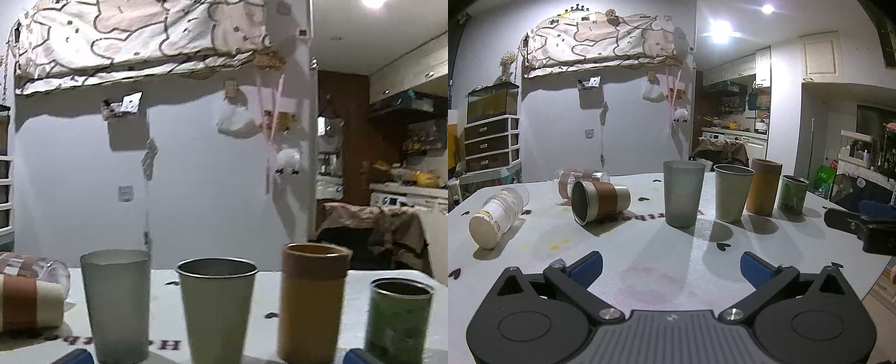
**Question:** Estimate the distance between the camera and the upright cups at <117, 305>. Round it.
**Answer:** 0.3 m

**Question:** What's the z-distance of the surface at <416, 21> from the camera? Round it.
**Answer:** 2.0 m

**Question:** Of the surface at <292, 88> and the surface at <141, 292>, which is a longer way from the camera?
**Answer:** The surface at <292, 88>

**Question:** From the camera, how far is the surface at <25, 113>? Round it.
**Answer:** 1.3 m

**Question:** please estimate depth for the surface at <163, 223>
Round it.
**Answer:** 1.3 m

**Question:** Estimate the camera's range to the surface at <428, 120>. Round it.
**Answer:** 3.0 m

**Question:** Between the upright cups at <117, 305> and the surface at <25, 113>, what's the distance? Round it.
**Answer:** 1.2 m

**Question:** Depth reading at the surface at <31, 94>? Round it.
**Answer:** 1.3 m

